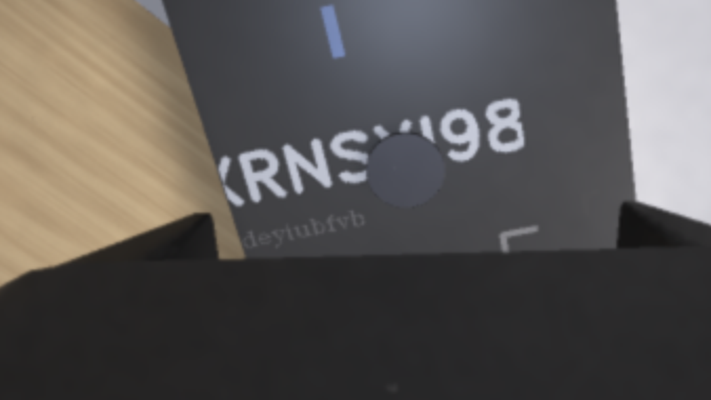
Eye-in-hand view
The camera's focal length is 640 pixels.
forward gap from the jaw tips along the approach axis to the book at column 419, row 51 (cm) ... 5.1
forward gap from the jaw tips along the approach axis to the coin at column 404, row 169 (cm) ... 4.8
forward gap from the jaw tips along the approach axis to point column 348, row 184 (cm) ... 5.0
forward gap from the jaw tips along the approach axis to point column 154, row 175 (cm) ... 7.1
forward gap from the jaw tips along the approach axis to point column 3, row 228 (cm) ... 7.0
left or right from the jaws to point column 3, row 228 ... left
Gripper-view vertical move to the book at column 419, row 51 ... up
